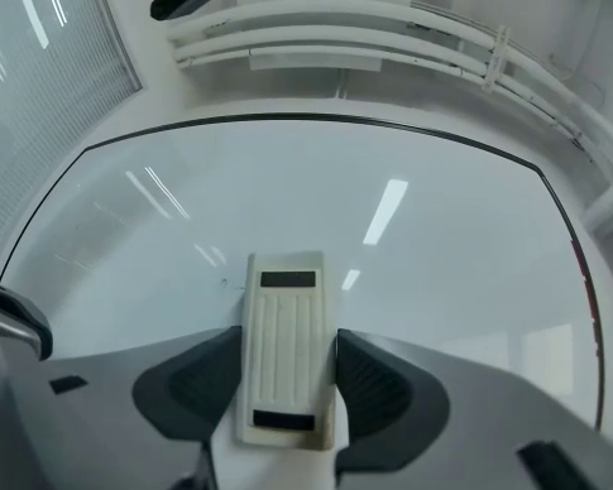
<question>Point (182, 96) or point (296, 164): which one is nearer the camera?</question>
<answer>point (296, 164)</answer>
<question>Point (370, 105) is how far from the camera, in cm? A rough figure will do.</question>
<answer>93 cm</answer>
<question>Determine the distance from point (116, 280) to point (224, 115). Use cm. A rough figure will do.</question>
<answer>32 cm</answer>
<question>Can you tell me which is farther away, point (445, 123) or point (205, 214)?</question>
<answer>point (445, 123)</answer>
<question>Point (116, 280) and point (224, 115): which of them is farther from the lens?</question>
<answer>point (224, 115)</answer>
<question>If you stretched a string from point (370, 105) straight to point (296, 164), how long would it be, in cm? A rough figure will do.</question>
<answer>108 cm</answer>
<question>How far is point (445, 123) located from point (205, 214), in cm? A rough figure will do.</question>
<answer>133 cm</answer>
